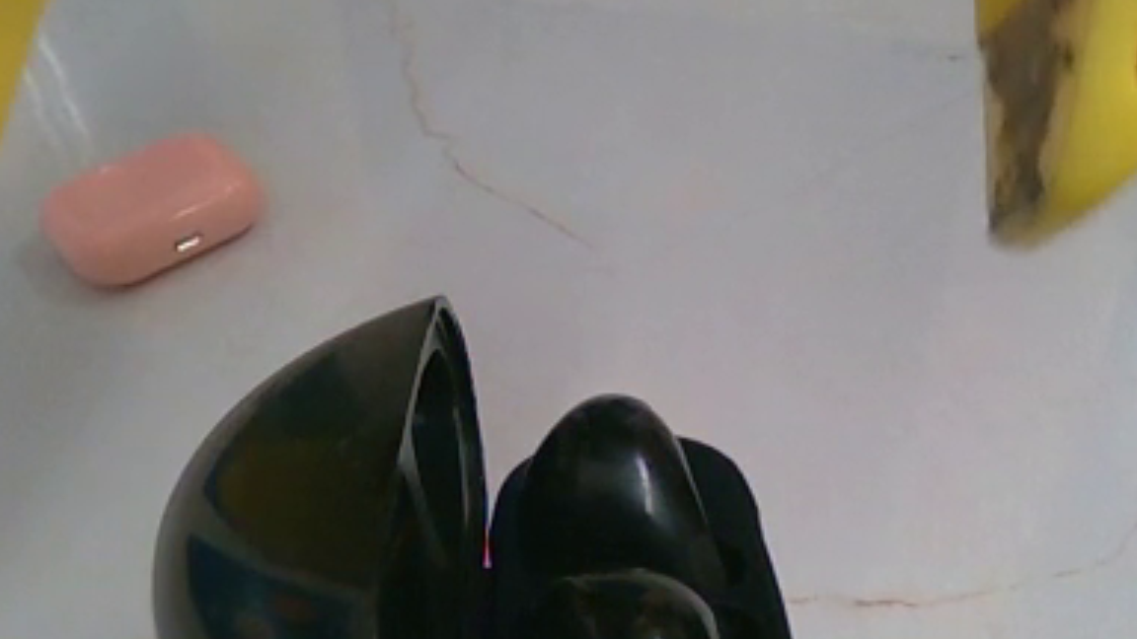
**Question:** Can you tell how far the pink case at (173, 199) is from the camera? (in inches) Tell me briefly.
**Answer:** Around 13.4 in.

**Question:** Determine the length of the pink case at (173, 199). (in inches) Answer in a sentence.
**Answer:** That's around 2.3 in.

